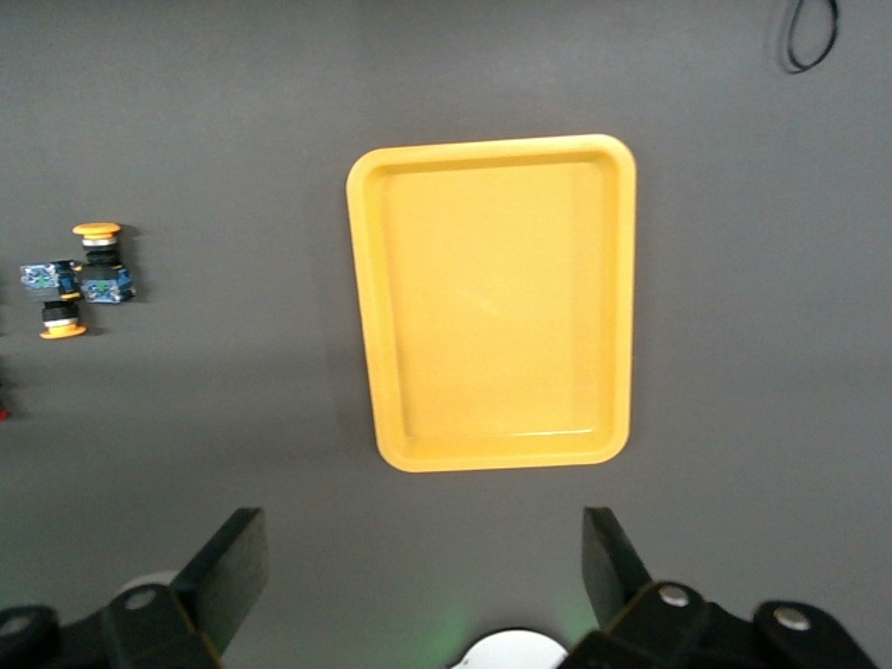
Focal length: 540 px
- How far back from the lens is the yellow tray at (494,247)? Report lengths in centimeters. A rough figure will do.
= 54
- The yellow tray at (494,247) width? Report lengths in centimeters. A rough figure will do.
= 27
